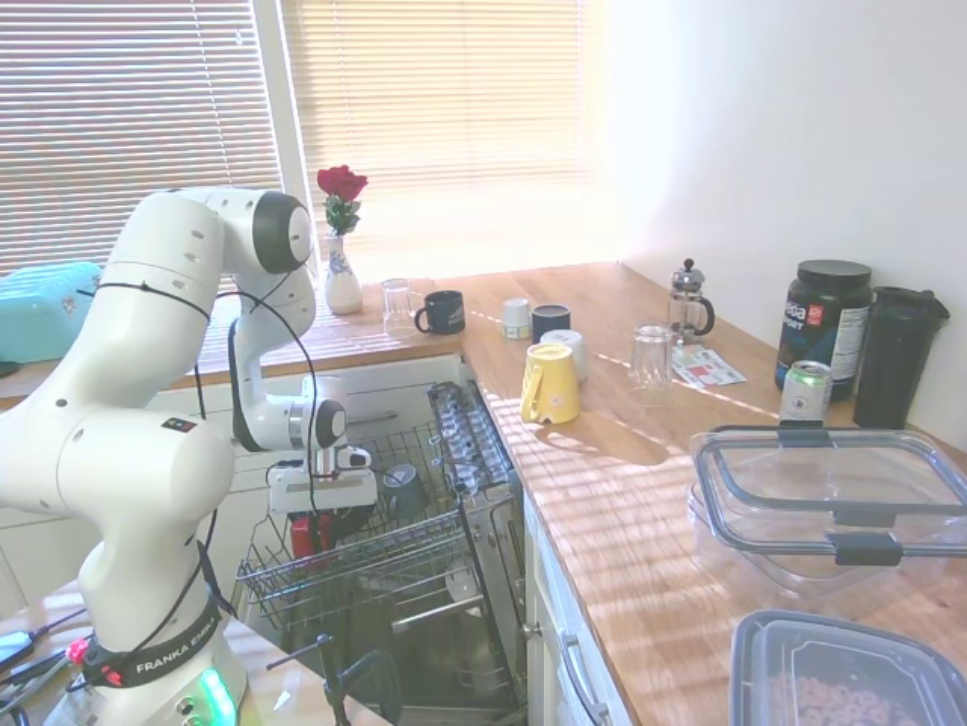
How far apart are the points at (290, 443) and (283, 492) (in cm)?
14.0
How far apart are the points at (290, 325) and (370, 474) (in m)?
0.38
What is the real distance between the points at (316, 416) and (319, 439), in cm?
4.0
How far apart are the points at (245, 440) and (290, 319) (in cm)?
26.1
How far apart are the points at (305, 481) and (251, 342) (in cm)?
32.7
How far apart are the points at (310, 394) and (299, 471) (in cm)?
16.7
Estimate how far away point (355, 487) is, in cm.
114.7
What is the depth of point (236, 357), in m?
0.94
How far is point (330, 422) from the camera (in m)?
1.02
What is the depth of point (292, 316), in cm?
88.2
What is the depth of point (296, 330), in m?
0.90
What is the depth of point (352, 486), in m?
1.15
